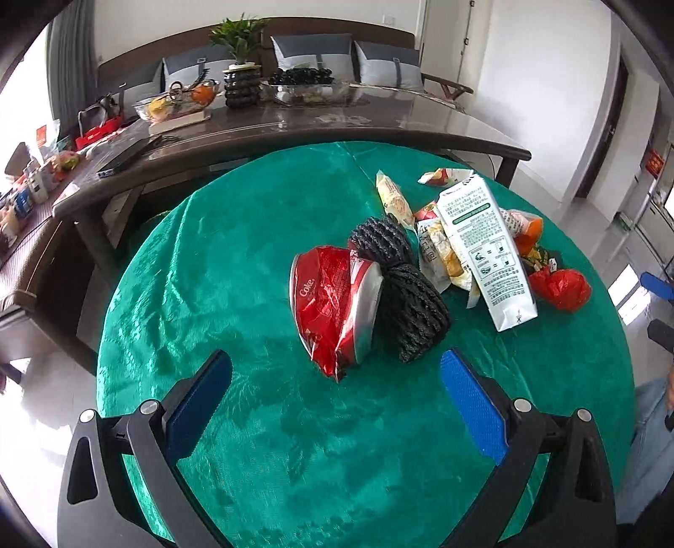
Tell me the distance between the point at (438,458) and the point at (312,134). Report lengths in centimeters. Just the number.

47.3

Depth of the point at (438,458) from the viewer, in centimeters? Just the number.

12.6

the point at (279,88) or the point at (312,401) nearer to camera

point at (312,401)

What's the depth of the point at (199,206) in this frame, in centimeters? Just the number.

27.7

How far is the point at (472,333) from me, looking through this camera, in centimeters? Just the number.

18.7

Distance from the point at (312,401) to the point at (279,88), in centimeters? Just the number.

66.3

Could you tell me how far apart the point at (472,333) and the point at (230,289) really are, in centimeters? Just the number.

20.1

How far does the point at (312,134) lie from the point of view of this shot, in centimeters? Just the number.

40.0

